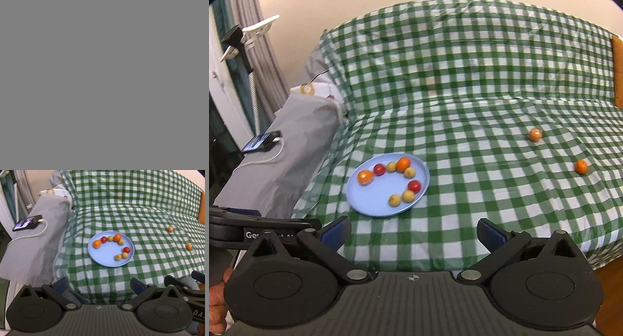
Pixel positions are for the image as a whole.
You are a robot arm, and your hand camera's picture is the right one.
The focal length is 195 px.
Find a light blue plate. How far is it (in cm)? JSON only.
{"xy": [369, 199], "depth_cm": 43.4}
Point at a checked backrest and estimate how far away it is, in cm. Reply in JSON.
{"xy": [468, 57], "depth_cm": 63.1}
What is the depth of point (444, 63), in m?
0.654
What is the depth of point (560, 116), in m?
0.555
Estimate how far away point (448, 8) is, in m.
0.527
